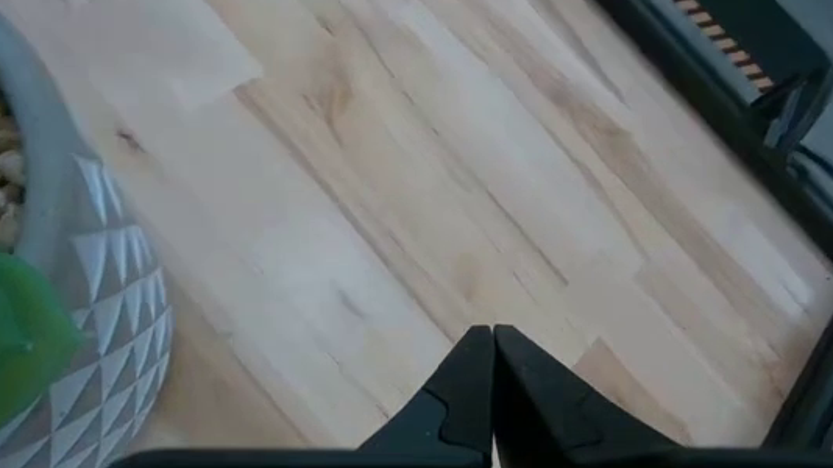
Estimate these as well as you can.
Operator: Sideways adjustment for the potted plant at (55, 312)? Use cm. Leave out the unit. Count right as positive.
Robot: -7.1
